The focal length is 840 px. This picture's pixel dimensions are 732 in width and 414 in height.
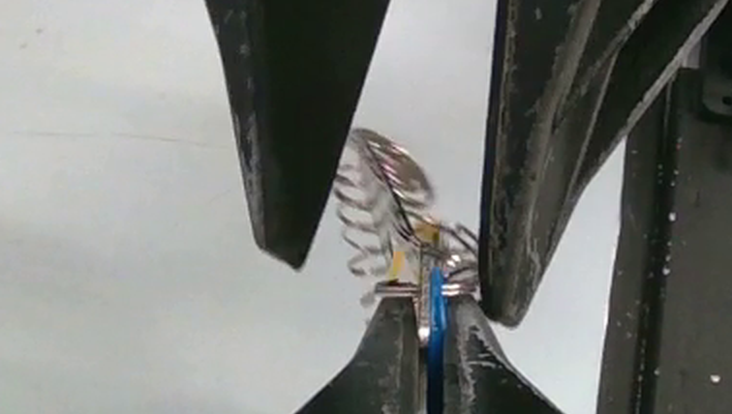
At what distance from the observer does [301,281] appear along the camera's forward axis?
0.440m

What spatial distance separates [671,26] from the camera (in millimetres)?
150

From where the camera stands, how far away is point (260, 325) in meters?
0.431

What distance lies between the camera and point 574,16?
0.113m

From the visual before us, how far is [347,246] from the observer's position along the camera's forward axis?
445mm

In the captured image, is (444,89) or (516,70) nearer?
(516,70)

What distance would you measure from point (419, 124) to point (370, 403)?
1.271ft

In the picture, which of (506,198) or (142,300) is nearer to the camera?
(506,198)

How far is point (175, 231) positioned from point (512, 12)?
0.359m

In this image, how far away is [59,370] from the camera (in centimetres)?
42.5

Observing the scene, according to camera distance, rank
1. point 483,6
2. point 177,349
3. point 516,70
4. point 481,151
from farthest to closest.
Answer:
point 483,6 → point 481,151 → point 177,349 → point 516,70

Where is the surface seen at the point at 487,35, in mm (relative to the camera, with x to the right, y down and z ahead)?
(74, -103, 495)

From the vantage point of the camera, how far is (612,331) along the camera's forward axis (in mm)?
427

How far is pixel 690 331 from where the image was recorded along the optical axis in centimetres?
42.1

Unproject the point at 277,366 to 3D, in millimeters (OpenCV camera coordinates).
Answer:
(-43, 80, 422)

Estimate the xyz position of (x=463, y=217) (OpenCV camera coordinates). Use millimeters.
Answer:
(54, 6, 451)

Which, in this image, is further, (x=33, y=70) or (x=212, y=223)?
(x=33, y=70)

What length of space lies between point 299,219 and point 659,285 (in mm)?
323

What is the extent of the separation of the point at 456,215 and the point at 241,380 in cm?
14.0

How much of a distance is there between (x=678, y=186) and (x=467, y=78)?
13.5 centimetres

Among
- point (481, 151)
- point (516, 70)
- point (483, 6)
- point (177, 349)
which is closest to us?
point (516, 70)

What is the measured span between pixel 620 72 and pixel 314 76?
0.057 meters

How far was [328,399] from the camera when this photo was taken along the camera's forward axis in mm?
95
